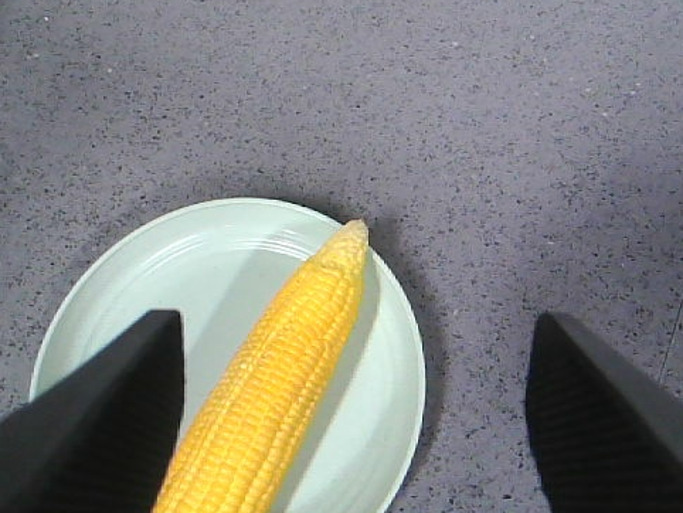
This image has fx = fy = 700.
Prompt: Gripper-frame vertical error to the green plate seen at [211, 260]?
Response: Down 4.3 inches.

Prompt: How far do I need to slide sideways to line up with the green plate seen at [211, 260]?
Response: Left 3.2 inches.

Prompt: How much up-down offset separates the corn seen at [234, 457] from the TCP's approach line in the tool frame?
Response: Down 5.9 inches.

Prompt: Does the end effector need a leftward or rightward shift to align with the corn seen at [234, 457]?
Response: Left.

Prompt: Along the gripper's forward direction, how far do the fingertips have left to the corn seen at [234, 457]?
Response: 5.8 inches.

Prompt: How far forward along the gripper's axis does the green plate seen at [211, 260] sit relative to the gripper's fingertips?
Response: 10.0 inches.

